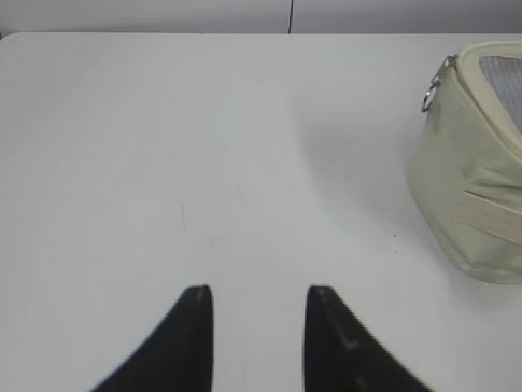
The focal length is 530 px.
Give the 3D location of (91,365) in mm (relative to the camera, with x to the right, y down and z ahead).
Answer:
(-105, 106, 333)

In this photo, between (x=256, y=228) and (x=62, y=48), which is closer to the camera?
(x=256, y=228)

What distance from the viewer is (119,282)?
37.4cm

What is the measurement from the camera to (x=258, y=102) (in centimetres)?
52.8

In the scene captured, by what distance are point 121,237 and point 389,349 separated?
208 millimetres

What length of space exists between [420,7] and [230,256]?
1.448 feet

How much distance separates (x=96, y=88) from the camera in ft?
1.737

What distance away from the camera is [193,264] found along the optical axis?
0.389 meters

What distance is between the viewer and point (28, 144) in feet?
1.530

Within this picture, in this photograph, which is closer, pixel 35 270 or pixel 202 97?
pixel 35 270

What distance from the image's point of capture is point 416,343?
14.04 inches

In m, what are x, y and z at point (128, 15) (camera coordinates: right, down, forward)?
(-0.155, -0.212, 0.613)

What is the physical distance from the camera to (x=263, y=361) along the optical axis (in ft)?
1.119

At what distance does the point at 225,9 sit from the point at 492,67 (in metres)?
0.360

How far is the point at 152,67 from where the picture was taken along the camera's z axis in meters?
0.560

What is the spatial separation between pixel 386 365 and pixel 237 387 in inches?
10.34

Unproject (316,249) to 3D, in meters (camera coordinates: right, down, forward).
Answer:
(0.043, 0.041, 0.405)

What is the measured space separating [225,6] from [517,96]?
38.7cm

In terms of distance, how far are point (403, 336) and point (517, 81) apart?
18.3 centimetres

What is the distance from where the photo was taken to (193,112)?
512 mm

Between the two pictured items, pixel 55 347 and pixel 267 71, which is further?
pixel 267 71

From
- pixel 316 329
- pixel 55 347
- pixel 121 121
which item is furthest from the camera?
pixel 121 121

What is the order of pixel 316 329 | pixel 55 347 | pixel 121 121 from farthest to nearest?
pixel 121 121, pixel 55 347, pixel 316 329
